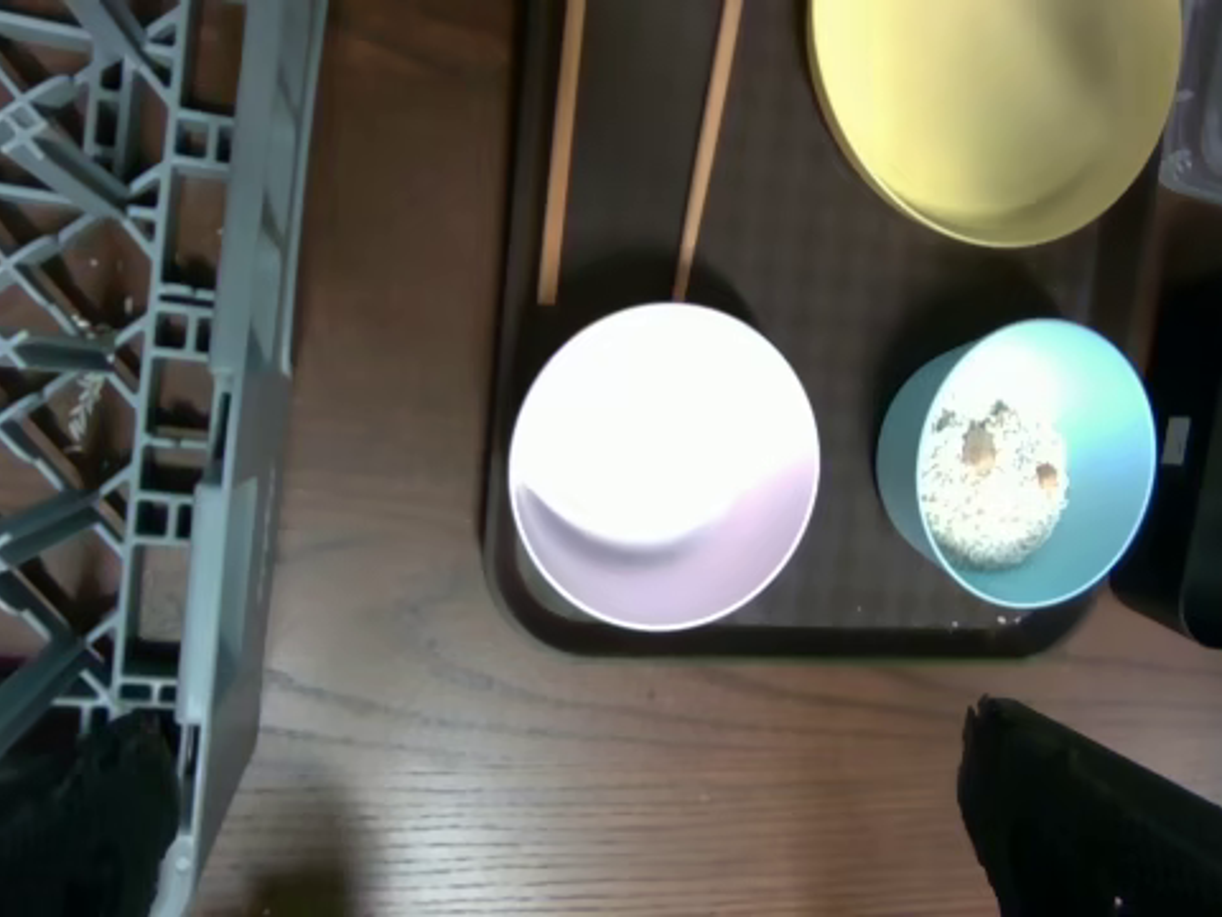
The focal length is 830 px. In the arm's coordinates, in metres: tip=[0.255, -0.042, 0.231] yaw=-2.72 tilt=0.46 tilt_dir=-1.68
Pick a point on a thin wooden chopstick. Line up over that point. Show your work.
Thin wooden chopstick: at (726, 49)
Where the gripper would land: (401, 505)
Gap right in the image ~ 0.131 m
Gap up in the image ~ 0.188 m
Image right, in the arm's axes = (cos(yaw), sin(yaw)) = (cos(-2.72), sin(-2.72)) = (-0.912, -0.409)
Image up, in the arm's axes = (-sin(yaw), cos(yaw)) = (0.409, -0.912)
Move = gap right * image right + gap up * image up = 0.131 * (-0.912, -0.409) + 0.188 * (0.409, -0.912) = (-0.043, -0.225) m
New position = tip + move = (0.255, -0.042) + (-0.043, -0.225) = (0.212, -0.267) m
Length of the move = sqrt((-0.043)**2 + (-0.225)**2) = 0.229 m
Already lined up (within 0.02 m)? 0.229 >= 0.02, so no
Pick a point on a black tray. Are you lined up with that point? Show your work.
Black tray: at (866, 294)
Where the gripper would land: (401, 505)
Gap right in the image ~ 0.202 m
Gap up in the image ~ 0.092 m
Image right, in the arm's axes = (cos(yaw), sin(yaw)) = (cos(-2.72), sin(-2.72)) = (-0.912, -0.409)
Image up, in the arm's axes = (-sin(yaw), cos(yaw)) = (0.409, -0.912)
Move = gap right * image right + gap up * image up = 0.202 * (-0.912, -0.409) + 0.092 * (0.409, -0.912) = (-0.147, -0.167) m
New position = tip + move = (0.255, -0.042) + (-0.147, -0.167) = (0.108, -0.209) m
Length of the move = sqrt((-0.147)**2 + (-0.167)**2) = 0.222 m
Lined up (within 0.02 m)? 0.222 >= 0.02, so no
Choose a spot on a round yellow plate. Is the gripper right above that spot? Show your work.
Round yellow plate: at (991, 98)
Where the gripper would land: (401, 505)
Gap right in the image ~ 0.260 m
Gap up in the image ~ 0.182 m
Image right, in the arm's axes = (cos(yaw), sin(yaw)) = (cos(-2.72), sin(-2.72)) = (-0.912, -0.409)
Image up, in the arm's axes = (-sin(yaw), cos(yaw)) = (0.409, -0.912)
Move = gap right * image right + gap up * image up = 0.260 * (-0.912, -0.409) + 0.182 * (0.409, -0.912) = (-0.163, -0.272) m
New position = tip + move = (0.255, -0.042) + (-0.163, -0.272) = (0.092, -0.314) m
Length of the move = sqrt((-0.163)**2 + (-0.272)**2) = 0.317 m
Lined up (within 0.02 m)? 0.317 >= 0.02, so no
